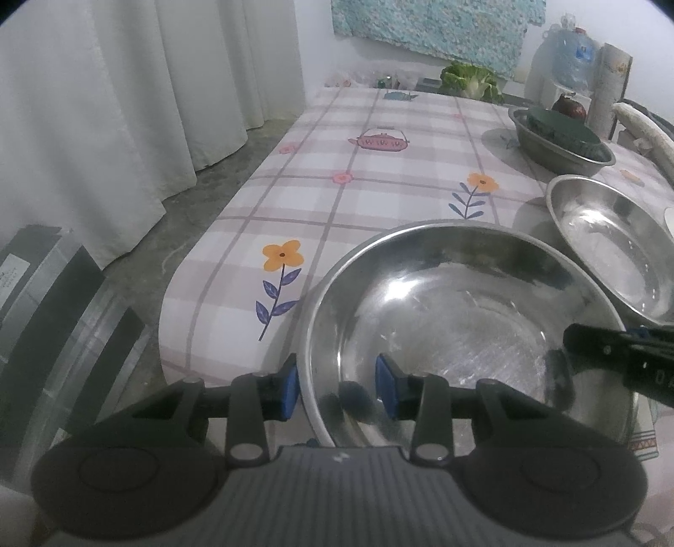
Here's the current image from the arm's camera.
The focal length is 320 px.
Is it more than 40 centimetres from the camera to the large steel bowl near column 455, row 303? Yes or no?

No.

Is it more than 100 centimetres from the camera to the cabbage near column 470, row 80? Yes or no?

No.

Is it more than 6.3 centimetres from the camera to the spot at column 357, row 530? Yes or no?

No.

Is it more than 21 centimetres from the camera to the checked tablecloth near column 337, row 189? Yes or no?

Yes.

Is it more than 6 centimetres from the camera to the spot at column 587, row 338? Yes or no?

Yes.

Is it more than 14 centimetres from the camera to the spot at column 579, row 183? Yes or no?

Yes.

